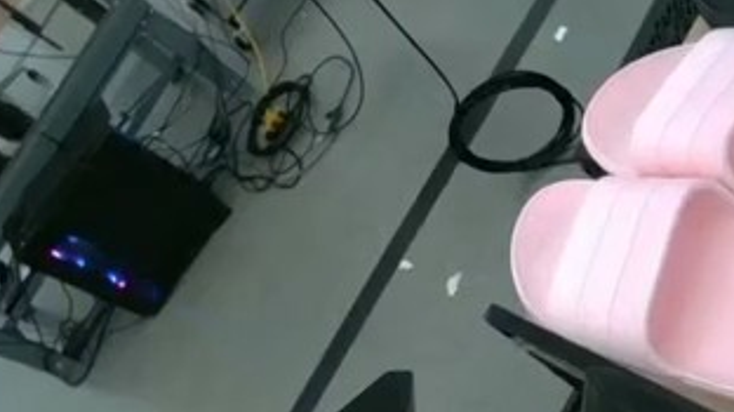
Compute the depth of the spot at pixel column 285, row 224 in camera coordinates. 236.2 cm
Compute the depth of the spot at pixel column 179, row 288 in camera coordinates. 257.5 cm
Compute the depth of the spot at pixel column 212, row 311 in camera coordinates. 240.0 cm
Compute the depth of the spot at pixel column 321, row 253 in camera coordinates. 220.6 cm
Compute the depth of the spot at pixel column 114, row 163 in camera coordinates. 237.8 cm
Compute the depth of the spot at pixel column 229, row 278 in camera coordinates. 242.3 cm
